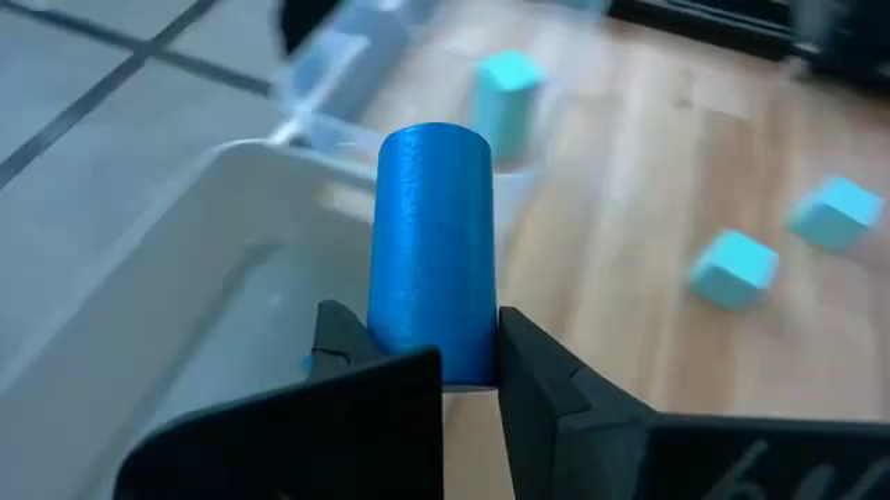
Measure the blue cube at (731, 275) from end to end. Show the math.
Physical size ≈ 4.0 cm
Opposite edges: (716, 303), (751, 240)
Size in the image = √((751 − 716)² + (303 − 240)²) = 72 px
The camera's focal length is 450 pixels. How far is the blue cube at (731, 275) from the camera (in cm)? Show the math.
Depth = focal length × physical size ÷ size in the image = 450 × 4.0 ÷ 72 = 25.0 cm
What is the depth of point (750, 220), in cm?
29.8
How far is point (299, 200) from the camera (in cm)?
22.3
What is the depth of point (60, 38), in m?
1.612
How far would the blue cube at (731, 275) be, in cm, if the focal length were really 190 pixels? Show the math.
Depth = focal length × physical size ÷ size in the image = 190 × 4.0 ÷ 72 = 10.6 cm
